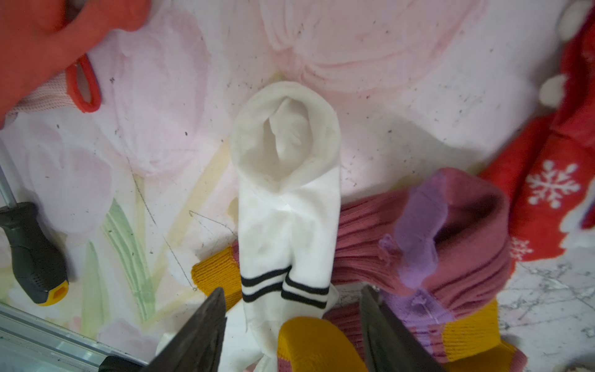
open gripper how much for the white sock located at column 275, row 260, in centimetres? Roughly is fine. About 6 centimetres across.
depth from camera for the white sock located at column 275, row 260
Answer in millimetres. The depth is 138 millimetres.
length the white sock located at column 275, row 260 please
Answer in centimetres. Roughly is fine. About 14 centimetres.
